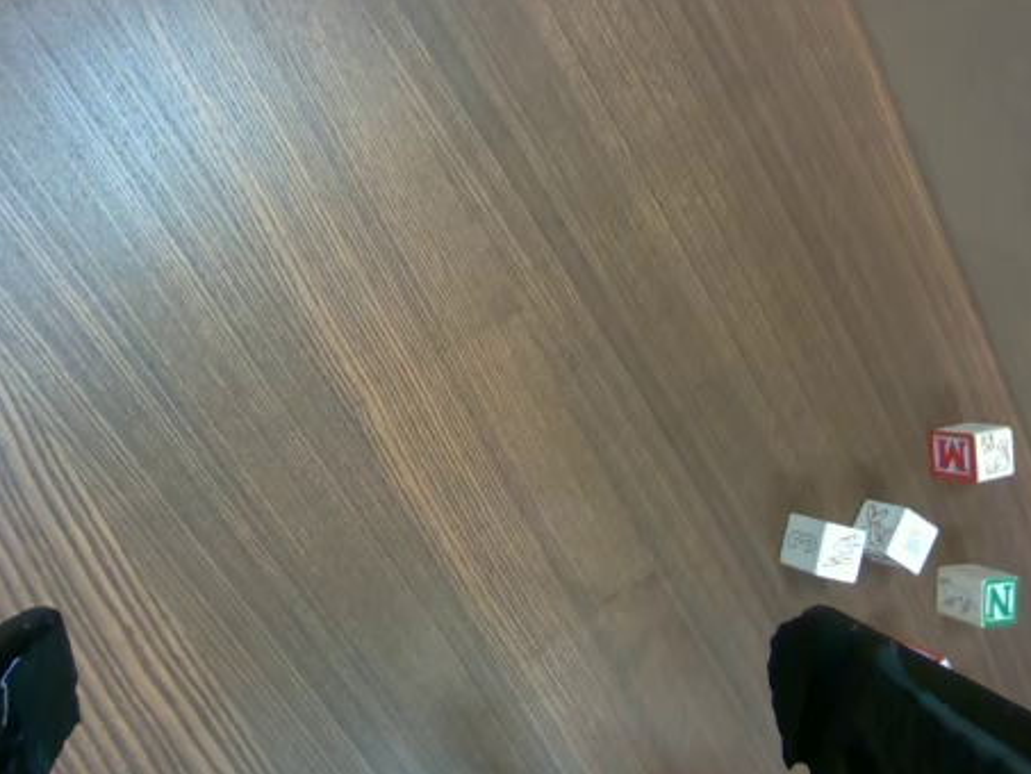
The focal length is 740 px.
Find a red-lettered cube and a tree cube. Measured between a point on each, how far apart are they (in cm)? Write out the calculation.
Red-lettered cube: at (972, 449), depth: about 44.2 cm
Tree cube: at (822, 552), depth: about 40.9 cm
Offset across the image: about 12.1 cm
Depth offset = 44.2 - 40.9 = 3.3 cm
Total distance = sqrt(offset across the image^2 + depth offset^2) = sqrt(12.1^2 + 3.3^2) = 12.5 cm
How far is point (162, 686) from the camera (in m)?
0.335
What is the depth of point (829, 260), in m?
0.443
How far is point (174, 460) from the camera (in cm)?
33.5
